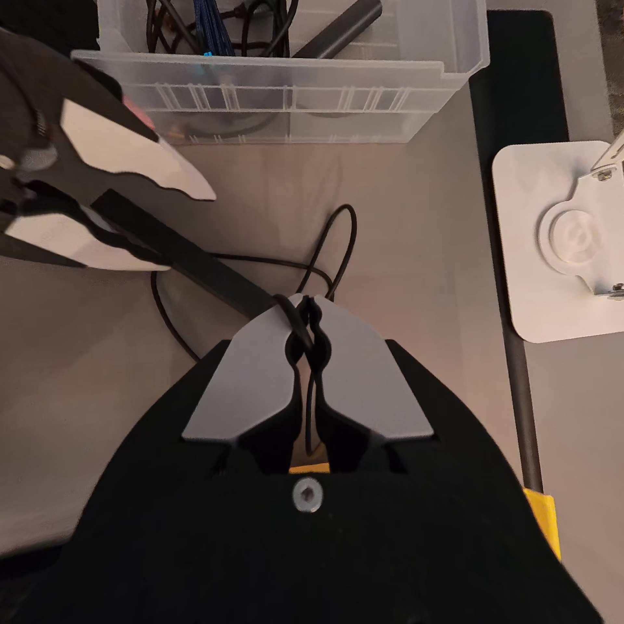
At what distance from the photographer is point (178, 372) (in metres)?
0.257

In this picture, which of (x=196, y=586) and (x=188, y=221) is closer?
(x=196, y=586)

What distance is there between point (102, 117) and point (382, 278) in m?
0.243

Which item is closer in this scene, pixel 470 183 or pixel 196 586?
pixel 196 586

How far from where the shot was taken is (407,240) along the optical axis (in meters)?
0.286

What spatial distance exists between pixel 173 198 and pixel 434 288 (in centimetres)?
28.8

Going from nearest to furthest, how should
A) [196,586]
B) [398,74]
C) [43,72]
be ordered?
[196,586]
[43,72]
[398,74]

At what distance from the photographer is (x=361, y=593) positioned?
0.128 ft

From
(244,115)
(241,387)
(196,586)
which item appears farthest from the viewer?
(244,115)

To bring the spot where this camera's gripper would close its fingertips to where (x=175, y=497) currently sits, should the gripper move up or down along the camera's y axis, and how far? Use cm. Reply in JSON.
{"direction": "down", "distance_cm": 4.2}

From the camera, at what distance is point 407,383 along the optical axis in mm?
79

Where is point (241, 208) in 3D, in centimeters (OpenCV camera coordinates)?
(-7.3, -10.6, 26.9)

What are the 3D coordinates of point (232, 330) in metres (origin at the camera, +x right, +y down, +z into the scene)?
(-0.080, 0.018, 0.264)

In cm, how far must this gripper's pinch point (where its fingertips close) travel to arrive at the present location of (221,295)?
9.5

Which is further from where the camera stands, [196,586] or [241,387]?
[241,387]

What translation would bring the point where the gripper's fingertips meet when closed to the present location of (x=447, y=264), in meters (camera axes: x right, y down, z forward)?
(0.152, -0.046, 0.145)

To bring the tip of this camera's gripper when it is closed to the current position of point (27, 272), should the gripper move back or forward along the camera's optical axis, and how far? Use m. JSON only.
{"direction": "forward", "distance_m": 0.100}

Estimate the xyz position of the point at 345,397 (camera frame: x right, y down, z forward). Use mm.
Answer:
(10, 24, 74)

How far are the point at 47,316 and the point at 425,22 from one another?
45.1 cm

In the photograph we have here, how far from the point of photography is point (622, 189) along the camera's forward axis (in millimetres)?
308

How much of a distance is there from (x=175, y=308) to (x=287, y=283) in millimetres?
113

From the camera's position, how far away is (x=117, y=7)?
8.57 inches

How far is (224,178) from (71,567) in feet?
0.957

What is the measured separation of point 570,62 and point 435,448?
0.502 meters

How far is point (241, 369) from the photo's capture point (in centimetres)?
8.4

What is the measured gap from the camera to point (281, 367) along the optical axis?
0.084 meters

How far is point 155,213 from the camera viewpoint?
0.851 ft
